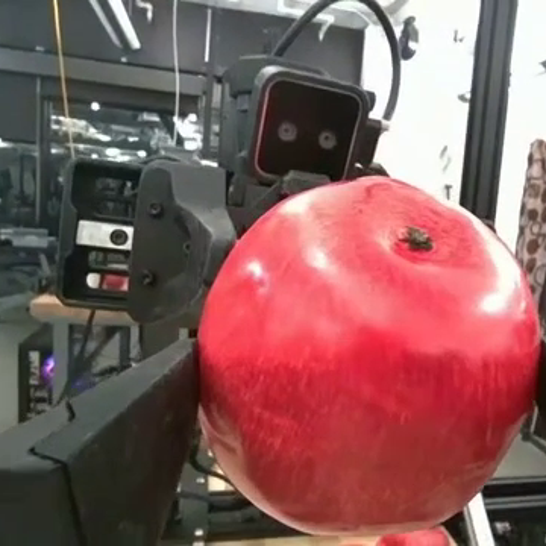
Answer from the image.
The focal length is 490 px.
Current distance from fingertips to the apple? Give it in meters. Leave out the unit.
0.024
